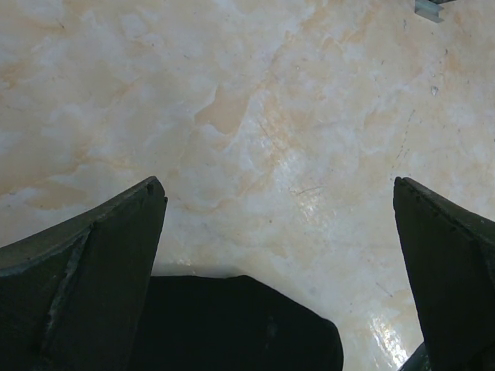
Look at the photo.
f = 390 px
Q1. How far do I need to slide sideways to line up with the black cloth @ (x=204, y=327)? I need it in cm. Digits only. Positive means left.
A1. 4

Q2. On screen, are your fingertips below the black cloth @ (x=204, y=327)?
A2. no

